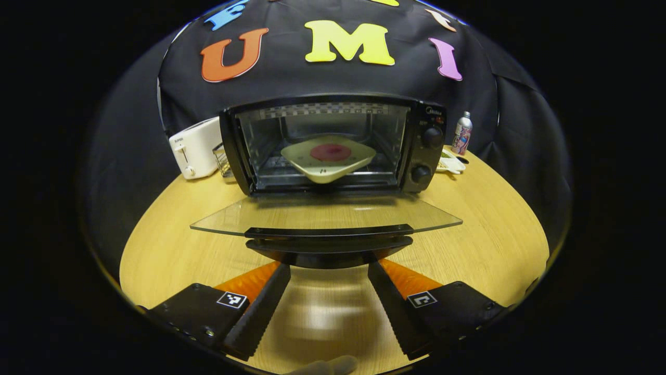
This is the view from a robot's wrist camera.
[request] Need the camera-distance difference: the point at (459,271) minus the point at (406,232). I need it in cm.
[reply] 4.4 centimeters
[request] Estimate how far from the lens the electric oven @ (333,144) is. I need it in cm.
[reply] 31.2 centimeters
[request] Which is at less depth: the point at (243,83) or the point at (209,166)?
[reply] the point at (209,166)
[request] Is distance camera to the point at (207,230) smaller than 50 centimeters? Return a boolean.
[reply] true
